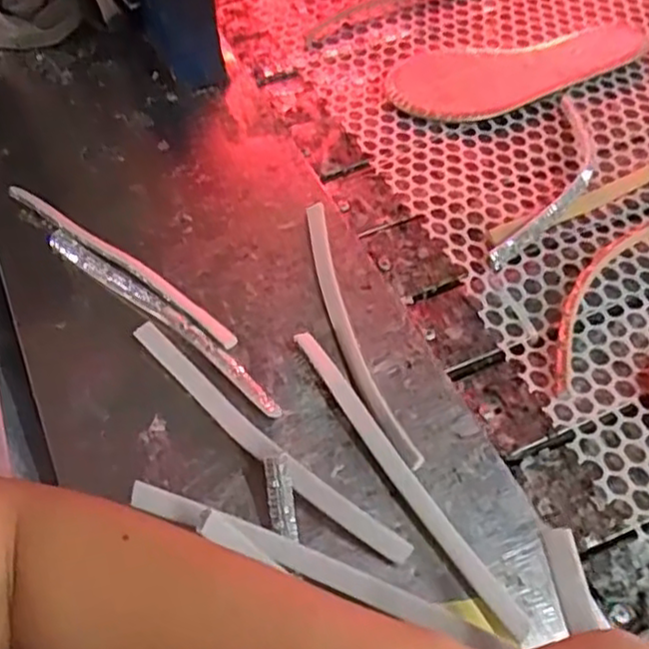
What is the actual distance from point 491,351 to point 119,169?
0.988 ft

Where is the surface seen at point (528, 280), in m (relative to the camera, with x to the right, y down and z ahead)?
(0.142, -0.031, 0.505)

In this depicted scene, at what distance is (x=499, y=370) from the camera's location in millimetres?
473

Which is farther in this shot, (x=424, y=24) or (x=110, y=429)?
(x=424, y=24)

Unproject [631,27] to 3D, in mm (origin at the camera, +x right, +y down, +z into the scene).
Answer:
(274, -267, 659)

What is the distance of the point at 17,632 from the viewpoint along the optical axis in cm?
30.3

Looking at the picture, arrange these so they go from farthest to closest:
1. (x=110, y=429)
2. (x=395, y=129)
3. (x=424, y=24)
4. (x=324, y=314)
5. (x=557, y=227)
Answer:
(x=424, y=24)
(x=395, y=129)
(x=557, y=227)
(x=324, y=314)
(x=110, y=429)

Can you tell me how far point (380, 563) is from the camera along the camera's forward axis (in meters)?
0.374

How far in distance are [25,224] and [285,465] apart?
0.274 m

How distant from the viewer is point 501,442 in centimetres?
44.6

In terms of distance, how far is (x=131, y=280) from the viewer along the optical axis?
465 millimetres

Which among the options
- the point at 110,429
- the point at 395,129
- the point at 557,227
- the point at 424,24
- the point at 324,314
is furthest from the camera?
the point at 424,24

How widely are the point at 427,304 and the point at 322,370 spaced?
109 millimetres

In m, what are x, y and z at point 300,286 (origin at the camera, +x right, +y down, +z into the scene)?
(-0.017, -0.026, 0.471)

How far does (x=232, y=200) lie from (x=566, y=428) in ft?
0.895

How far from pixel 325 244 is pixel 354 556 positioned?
0.207m

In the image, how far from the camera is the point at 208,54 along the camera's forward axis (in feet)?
1.891

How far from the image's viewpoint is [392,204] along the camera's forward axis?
0.546m

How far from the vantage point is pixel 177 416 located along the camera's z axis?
0.417 m

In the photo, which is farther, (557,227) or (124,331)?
(557,227)

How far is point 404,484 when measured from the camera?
39.9cm

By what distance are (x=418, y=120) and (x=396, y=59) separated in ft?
0.261

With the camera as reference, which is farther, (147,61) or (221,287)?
(147,61)
